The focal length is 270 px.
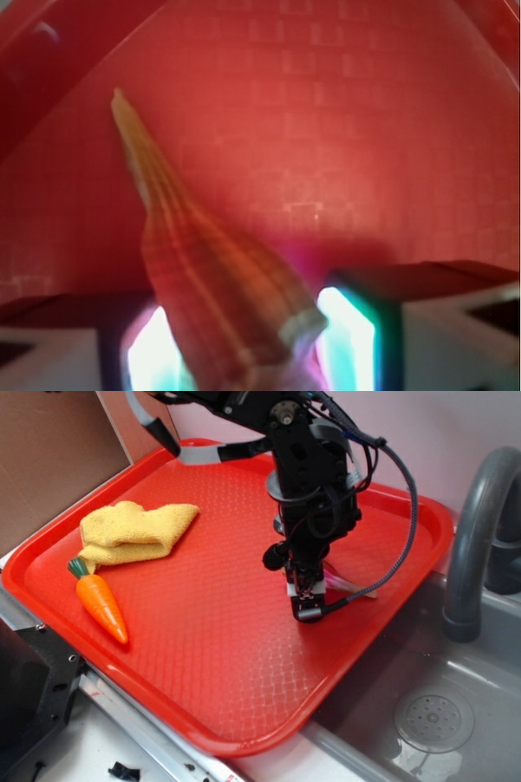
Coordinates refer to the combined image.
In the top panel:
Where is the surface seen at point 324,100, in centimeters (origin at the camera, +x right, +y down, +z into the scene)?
(2.3, -2.9, 7.9)

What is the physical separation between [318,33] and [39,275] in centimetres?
10.7

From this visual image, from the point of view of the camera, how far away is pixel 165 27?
0.241 ft

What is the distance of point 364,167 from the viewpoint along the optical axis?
8.0 centimetres

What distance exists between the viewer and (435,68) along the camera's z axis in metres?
0.082

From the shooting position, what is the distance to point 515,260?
8.6cm

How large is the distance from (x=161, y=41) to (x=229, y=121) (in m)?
0.030

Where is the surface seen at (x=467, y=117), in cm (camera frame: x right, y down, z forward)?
(7.4, -2.8, 8.4)

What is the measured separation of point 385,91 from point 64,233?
103 millimetres

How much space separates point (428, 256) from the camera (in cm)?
8.2

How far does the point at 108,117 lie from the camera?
7.2cm

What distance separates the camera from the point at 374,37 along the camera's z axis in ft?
0.263

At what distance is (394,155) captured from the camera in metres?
0.081
